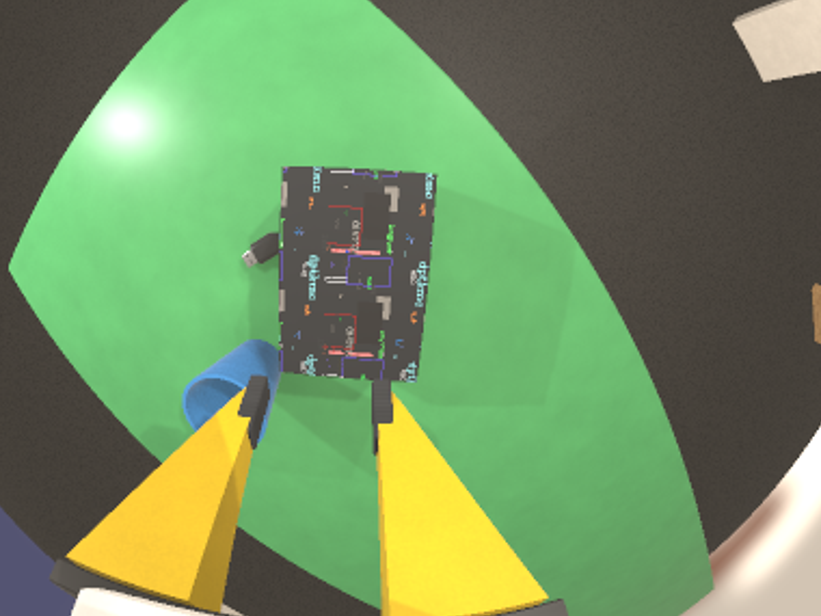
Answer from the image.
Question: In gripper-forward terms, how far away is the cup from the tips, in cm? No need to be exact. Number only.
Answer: 11

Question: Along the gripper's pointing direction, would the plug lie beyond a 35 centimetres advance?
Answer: no

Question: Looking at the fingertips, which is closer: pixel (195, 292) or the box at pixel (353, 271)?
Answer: box

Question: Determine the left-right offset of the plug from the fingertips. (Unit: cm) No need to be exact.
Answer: left 7

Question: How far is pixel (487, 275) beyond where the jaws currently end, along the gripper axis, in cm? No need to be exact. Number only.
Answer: 19

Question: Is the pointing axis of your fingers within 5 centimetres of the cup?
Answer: no

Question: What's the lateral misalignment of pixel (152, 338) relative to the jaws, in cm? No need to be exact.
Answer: left 20

